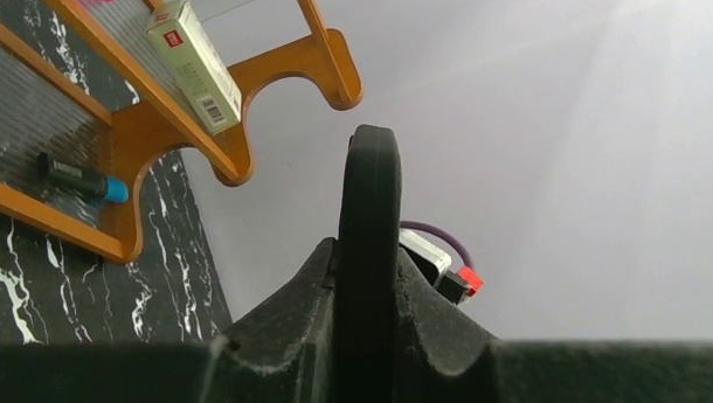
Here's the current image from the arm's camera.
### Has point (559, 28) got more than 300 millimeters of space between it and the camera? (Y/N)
Y

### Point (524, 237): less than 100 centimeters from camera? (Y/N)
Y

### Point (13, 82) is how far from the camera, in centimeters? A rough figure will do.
Close to 46 centimeters.

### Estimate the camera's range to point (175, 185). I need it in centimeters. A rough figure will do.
Around 75 centimeters.

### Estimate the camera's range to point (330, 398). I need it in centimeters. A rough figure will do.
Around 9 centimeters.

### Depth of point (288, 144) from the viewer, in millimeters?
Estimated at 833 millimeters.

